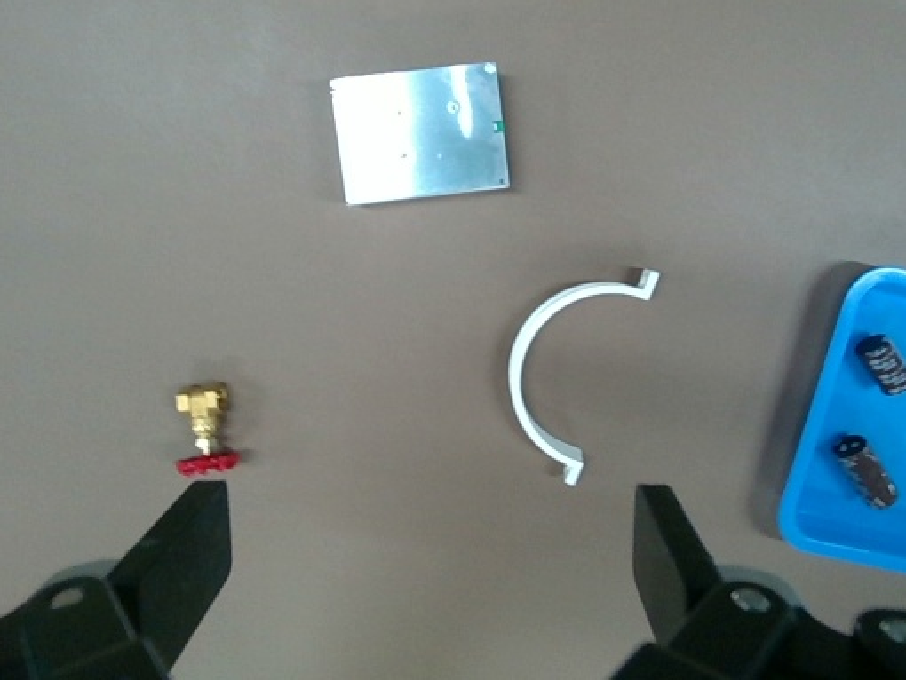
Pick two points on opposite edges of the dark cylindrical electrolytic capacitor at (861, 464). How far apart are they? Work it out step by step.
Real span ≈ 7.2 cm
Opposite edges: (843, 435), (889, 507)
Span in pixels = √((889 - 843)² + (507 - 435)²) = 85 px
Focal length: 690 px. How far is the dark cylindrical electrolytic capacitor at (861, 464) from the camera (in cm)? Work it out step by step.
Depth = focal length × real span / span in pixels = 690 × 7.2 / 85 = 58.4 cm
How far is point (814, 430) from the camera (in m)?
0.59
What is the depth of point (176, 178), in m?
0.58
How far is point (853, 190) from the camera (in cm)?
59.6
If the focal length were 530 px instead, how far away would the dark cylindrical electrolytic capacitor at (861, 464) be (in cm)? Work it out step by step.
Depth = focal length × real span / span in pixels = 530 × 7.2 / 85 = 44.9 cm
